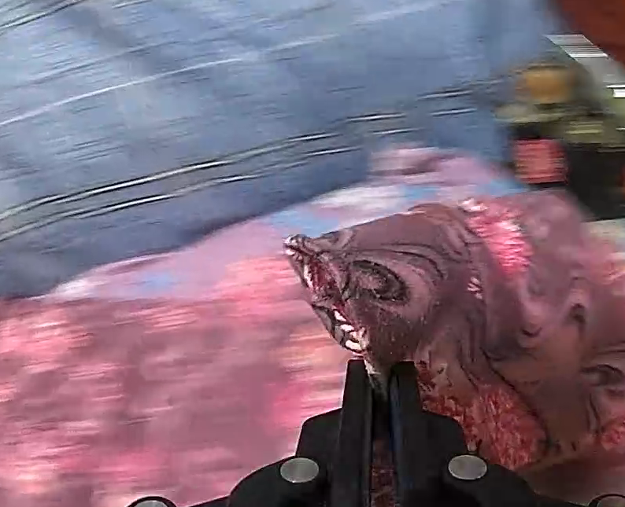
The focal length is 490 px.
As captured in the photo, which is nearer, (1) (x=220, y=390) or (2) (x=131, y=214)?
(1) (x=220, y=390)

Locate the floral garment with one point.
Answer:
(482, 307)

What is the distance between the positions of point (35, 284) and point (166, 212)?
139 millimetres

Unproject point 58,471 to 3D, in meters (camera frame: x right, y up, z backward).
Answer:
(-0.136, -0.113, -0.210)

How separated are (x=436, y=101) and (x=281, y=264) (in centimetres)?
17.1

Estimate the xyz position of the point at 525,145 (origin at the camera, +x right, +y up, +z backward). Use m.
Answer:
(0.145, 0.075, -0.305)

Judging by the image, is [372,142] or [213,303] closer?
[213,303]

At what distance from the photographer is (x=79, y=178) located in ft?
1.04

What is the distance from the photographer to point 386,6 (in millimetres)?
301

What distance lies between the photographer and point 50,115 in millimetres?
296

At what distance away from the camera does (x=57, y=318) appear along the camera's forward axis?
299mm

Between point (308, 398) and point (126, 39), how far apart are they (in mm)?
252

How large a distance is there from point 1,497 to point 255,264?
0.21 meters

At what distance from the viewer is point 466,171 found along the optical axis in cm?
29.3

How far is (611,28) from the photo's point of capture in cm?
24.0

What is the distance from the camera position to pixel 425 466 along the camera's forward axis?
8.2 cm

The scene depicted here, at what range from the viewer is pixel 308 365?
0.21 metres

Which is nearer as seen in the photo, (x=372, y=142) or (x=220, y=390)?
(x=220, y=390)
